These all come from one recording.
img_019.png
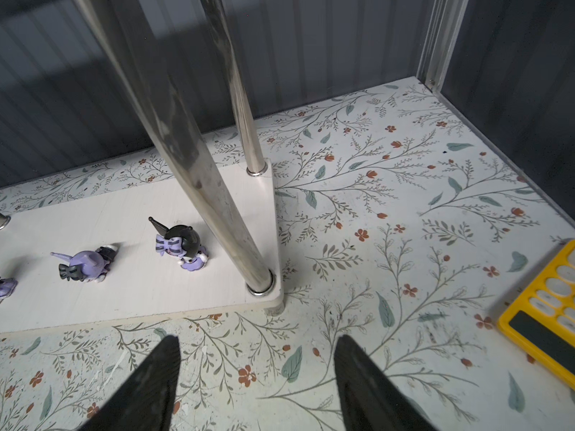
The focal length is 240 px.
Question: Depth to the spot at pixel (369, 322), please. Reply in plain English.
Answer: I'd say 10.6 in.

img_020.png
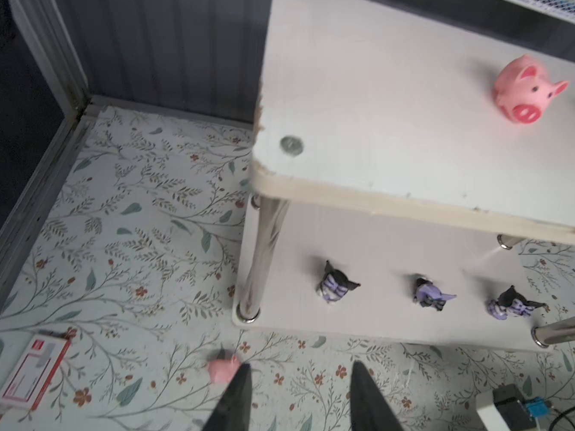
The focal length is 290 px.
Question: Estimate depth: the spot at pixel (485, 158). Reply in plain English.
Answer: Roughly 6.6 in from the viewpoint.

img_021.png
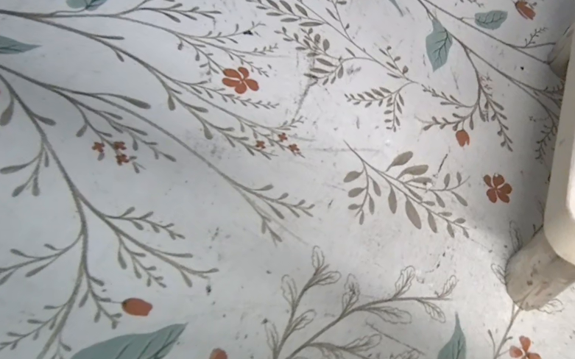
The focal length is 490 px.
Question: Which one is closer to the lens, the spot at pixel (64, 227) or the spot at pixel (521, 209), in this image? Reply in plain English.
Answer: The spot at pixel (64, 227) is nearer the lens.

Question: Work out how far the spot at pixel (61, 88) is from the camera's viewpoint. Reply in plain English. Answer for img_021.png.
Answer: It's about 8.8 in away.

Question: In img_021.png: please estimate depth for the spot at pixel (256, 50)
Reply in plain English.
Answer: Somewhere near 9.9 in.

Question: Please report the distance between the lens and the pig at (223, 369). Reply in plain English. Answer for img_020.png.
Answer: Approximately 15.3 in.

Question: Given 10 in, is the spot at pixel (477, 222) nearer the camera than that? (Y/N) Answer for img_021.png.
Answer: Y.

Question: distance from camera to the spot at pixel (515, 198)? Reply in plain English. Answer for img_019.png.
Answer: About 13.0 in.

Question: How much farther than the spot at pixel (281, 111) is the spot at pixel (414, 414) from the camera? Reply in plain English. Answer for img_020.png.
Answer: The spot at pixel (414, 414) is 10.3 in farther back.

